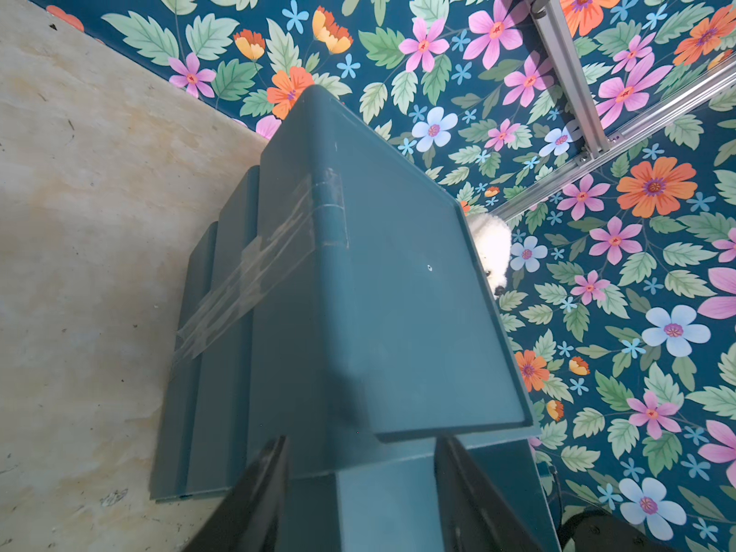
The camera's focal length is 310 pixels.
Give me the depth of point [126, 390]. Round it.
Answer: around 24 cm
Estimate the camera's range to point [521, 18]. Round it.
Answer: around 46 cm
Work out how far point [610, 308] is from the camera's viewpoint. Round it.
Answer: around 65 cm
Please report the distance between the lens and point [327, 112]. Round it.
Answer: around 19 cm
